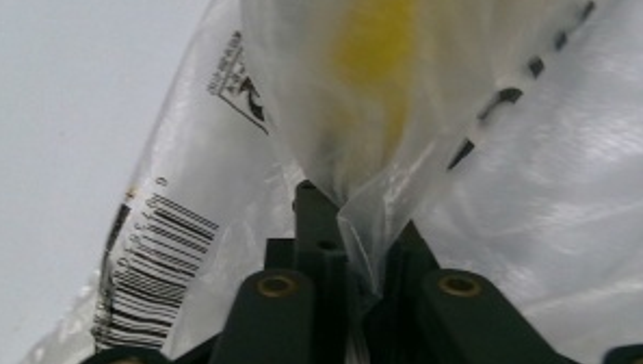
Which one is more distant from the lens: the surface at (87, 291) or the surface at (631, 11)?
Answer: the surface at (87, 291)
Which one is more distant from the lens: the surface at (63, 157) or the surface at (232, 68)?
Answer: the surface at (63, 157)
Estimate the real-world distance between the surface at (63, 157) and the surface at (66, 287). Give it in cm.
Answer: 3.9 cm
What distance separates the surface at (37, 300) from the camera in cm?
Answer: 13.0 cm
